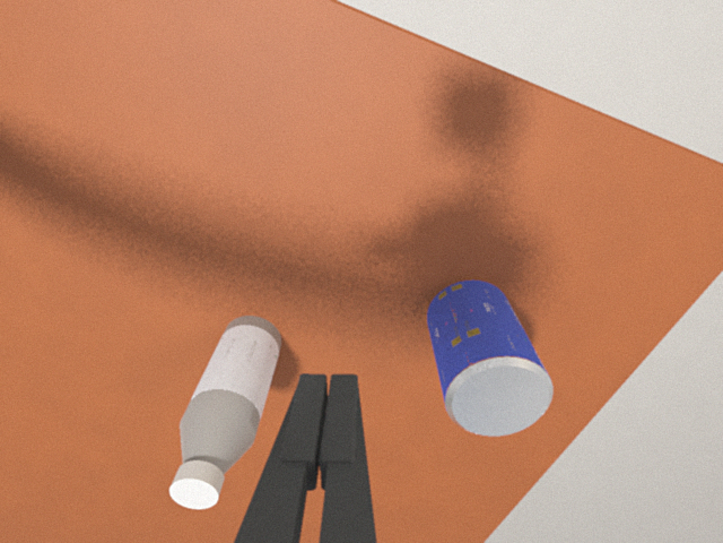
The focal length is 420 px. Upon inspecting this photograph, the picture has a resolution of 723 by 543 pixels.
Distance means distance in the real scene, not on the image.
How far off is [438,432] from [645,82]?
1.181m

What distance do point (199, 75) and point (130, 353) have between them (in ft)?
0.894

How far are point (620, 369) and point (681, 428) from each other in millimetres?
1820

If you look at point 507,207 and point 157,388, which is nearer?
point 507,207

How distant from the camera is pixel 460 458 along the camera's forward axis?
48.2cm

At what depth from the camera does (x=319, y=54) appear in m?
0.287

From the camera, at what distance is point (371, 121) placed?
308 mm

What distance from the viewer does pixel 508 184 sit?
329mm

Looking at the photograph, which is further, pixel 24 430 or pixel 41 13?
pixel 24 430

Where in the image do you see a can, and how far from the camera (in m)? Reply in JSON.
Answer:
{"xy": [486, 361], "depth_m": 0.277}

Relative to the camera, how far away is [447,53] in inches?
11.27

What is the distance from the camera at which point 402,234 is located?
0.350 meters

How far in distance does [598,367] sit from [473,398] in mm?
202

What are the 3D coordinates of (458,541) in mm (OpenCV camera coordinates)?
(128, 358, 561)

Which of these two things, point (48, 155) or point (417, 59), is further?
point (48, 155)

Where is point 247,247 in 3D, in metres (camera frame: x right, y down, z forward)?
(-0.096, -0.021, 0.357)

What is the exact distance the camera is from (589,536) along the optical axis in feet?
7.037

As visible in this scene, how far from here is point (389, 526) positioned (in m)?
0.546

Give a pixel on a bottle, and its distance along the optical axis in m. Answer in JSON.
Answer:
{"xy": [225, 410], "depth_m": 0.294}
